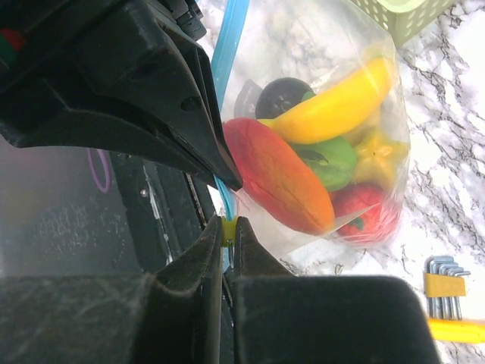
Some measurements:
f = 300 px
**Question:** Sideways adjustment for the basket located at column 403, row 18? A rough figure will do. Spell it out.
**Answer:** Six inches to the right

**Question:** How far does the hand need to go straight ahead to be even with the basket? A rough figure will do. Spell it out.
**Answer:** Nine inches

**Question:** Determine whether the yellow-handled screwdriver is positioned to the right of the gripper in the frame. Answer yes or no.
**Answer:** Yes

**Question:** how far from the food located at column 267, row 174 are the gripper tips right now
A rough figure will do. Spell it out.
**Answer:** Two inches

